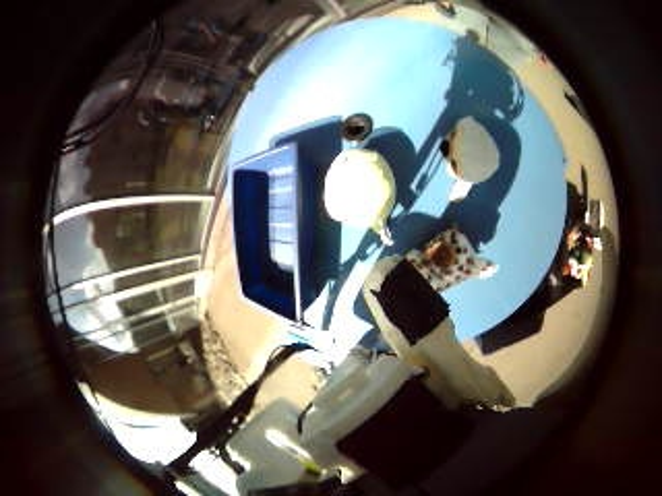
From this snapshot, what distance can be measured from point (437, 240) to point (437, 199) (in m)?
0.09

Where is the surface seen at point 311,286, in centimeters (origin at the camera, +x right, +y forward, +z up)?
(-4.7, 38.4, -10.6)

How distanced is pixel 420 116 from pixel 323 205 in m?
0.29

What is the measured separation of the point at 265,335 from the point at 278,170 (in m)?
2.22

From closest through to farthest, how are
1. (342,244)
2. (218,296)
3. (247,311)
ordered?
(342,244)
(247,311)
(218,296)

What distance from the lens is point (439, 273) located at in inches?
8.14

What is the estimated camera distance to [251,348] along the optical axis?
7.271 ft

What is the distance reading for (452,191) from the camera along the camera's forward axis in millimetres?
234

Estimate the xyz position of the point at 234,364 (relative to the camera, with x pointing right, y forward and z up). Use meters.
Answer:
(-2.489, 3.006, -3.159)

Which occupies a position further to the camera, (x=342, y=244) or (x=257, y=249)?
(x=257, y=249)

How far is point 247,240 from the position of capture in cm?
43.1

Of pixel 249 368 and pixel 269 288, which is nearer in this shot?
pixel 269 288

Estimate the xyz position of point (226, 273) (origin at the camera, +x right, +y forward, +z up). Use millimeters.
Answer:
(-1583, 2103, -454)

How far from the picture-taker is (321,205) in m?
0.36

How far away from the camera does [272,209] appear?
43.3 centimetres

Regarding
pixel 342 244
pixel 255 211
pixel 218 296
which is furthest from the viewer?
pixel 218 296

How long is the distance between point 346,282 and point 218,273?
2746 mm

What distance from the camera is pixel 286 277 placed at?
45.1cm

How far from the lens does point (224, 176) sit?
1446 millimetres

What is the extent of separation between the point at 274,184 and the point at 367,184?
30.9cm

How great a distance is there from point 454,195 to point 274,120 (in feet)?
1.72

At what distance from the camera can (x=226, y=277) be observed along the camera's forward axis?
6.998 feet

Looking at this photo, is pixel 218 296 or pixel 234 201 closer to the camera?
pixel 234 201
